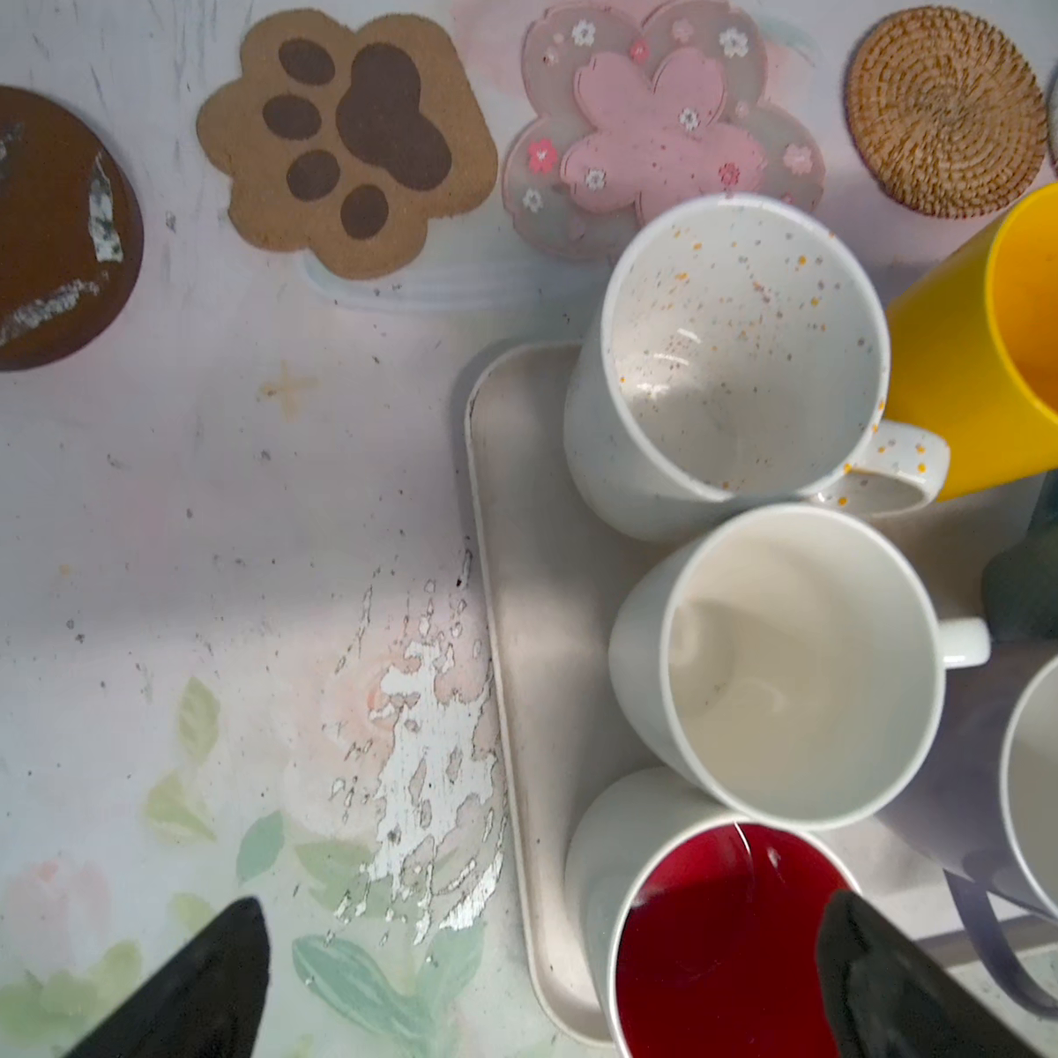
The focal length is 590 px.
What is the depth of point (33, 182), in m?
0.238
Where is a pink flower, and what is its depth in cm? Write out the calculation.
Pixel: (659, 145)
Opposite edges: (563, 155), (723, 107)
Apparent size = √((723 − 563)² + (155 − 107)²) = 167 px
Real size ≈ 8.3 cm
Depth = focal length × real size ÷ apparent size = 590 × 8.3 ÷ 167 = 29.3 cm
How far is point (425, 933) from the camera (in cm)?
23.8
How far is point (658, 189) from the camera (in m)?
0.278
